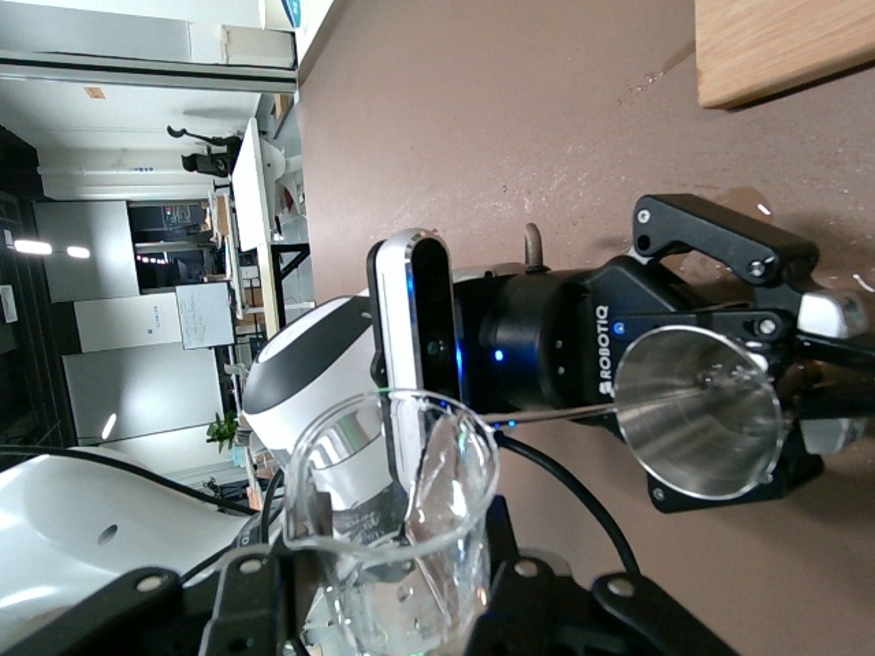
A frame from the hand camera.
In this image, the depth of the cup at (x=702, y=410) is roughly 18 cm.
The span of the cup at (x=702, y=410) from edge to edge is 5 cm.
